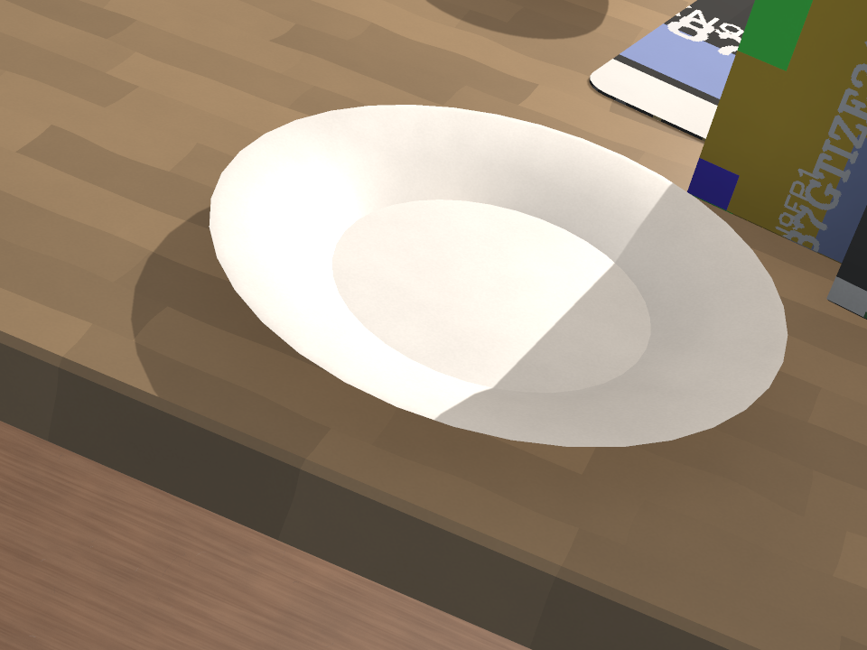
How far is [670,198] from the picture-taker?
51.6cm

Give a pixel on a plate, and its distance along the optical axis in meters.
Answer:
[498,275], 0.480 meters

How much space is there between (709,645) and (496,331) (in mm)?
112

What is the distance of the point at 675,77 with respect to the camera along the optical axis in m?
0.623

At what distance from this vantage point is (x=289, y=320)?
0.422 metres

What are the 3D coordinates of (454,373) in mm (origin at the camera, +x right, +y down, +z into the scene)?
(6, 13, 437)

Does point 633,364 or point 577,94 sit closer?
point 633,364

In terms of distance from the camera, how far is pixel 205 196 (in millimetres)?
488

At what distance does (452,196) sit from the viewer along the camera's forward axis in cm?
50.9

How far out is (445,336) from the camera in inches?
17.69

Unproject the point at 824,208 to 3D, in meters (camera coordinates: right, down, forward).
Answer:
(0.125, -0.037, 0.528)

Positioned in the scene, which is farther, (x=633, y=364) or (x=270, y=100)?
(x=270, y=100)

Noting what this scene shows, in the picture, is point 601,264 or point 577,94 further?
point 577,94

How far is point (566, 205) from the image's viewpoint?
51.4 cm

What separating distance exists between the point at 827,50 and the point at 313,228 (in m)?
0.168

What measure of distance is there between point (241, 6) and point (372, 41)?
0.160 ft

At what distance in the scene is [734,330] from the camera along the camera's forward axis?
0.466 metres

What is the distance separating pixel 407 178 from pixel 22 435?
87.7 cm
